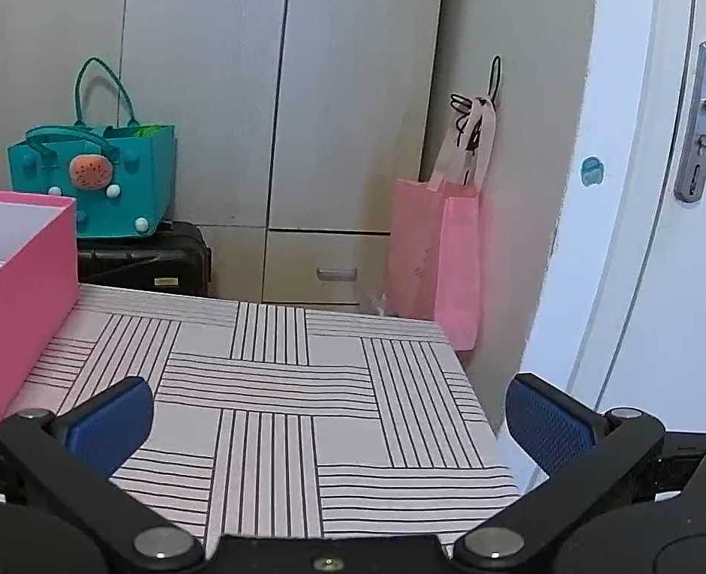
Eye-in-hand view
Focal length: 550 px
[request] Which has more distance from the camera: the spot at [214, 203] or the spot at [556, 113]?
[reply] the spot at [214, 203]
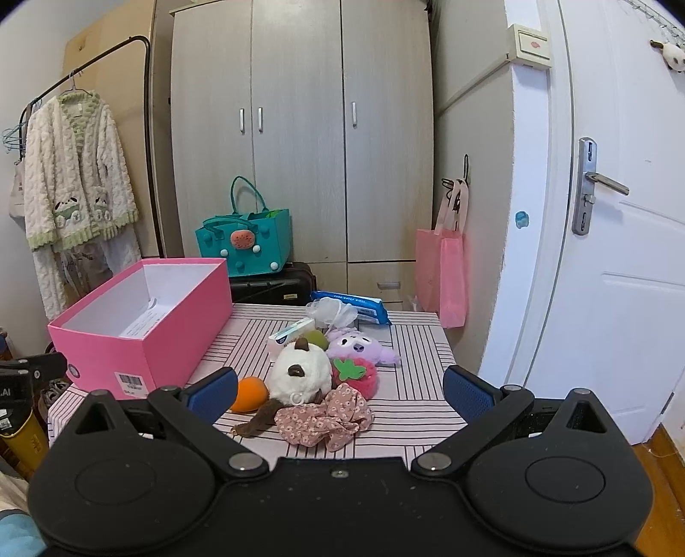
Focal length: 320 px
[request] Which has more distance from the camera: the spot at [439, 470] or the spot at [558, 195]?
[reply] the spot at [558, 195]
